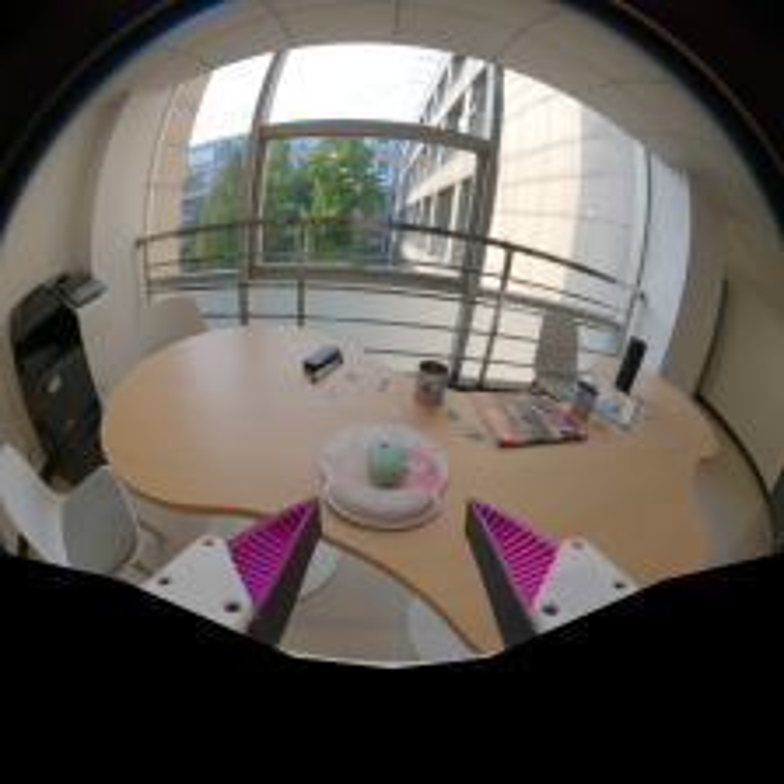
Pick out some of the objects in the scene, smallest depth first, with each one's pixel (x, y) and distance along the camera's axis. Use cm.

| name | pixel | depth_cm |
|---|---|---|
| patterned mug | [432, 379] | 67.4 |
| red magazine | [512, 421] | 68.1 |
| white chair | [432, 638] | 78.2 |
| black cylindrical bottle | [635, 351] | 87.5 |
| white chair | [169, 320] | 114.6 |
| white chair | [558, 337] | 164.2 |

